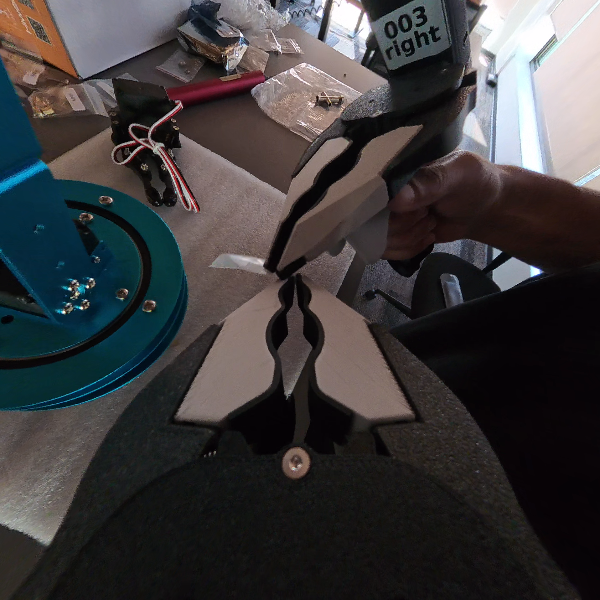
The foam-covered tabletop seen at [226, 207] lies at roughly 25.3 centimeters from the camera.
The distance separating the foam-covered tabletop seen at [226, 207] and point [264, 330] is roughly 20.1 centimeters.
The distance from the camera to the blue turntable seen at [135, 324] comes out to 12.3 centimeters.
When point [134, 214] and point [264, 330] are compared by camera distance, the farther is point [134, 214].
